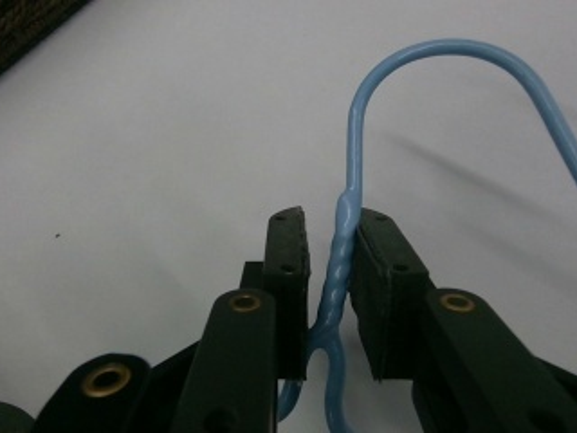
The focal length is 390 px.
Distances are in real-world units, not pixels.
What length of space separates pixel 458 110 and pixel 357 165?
7.2 cm

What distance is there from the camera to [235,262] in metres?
0.141

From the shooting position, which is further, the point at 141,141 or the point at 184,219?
the point at 141,141

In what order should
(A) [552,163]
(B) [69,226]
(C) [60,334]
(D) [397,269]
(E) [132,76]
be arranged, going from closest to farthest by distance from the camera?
1. (D) [397,269]
2. (A) [552,163]
3. (C) [60,334]
4. (B) [69,226]
5. (E) [132,76]

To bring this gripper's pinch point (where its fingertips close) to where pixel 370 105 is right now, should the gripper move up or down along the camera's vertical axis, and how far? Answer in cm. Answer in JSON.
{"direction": "up", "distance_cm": 5.0}

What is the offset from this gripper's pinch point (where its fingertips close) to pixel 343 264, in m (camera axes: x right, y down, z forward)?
(0.002, 0.004, -0.024)

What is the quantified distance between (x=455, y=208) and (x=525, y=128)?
3.9 cm

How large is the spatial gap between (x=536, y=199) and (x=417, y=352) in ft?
0.259

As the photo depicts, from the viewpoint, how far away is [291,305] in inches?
2.90

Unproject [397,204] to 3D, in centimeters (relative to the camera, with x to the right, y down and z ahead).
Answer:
(3.7, -0.4, 13.4)

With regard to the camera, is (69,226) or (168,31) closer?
(69,226)

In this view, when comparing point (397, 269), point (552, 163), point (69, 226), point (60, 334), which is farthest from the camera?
point (69, 226)

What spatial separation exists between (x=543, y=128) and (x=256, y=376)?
0.427 ft

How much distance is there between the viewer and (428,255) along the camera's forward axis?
123 millimetres

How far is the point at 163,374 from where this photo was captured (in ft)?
0.203

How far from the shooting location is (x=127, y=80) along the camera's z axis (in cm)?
20.5

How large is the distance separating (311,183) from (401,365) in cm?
8.4

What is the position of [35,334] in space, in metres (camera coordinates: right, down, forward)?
(-0.097, 0.045, 0.151)

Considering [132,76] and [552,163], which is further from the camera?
[132,76]

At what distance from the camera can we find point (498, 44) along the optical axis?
151 millimetres

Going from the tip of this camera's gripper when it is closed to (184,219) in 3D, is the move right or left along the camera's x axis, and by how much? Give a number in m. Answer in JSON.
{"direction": "left", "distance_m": 0.052}

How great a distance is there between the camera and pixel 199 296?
13.9 centimetres

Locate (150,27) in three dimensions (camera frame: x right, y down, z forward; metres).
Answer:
(-0.077, -0.106, 0.220)

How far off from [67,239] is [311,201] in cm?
10.6

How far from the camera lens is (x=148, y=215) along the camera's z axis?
0.161m

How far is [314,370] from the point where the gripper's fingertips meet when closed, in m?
0.040

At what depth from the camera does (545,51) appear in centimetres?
14.4
